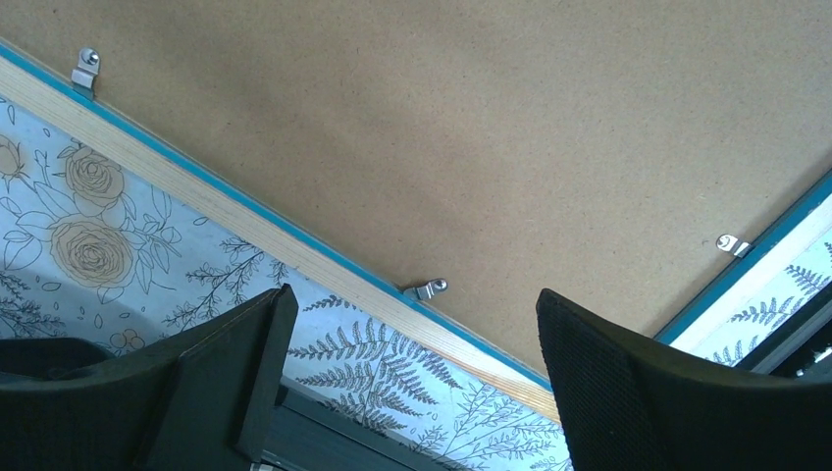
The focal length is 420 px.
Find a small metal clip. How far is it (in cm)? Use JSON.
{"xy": [729, 244], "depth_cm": 20.8}
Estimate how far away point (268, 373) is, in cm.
12.4
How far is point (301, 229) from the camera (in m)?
0.20
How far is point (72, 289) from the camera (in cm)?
21.5
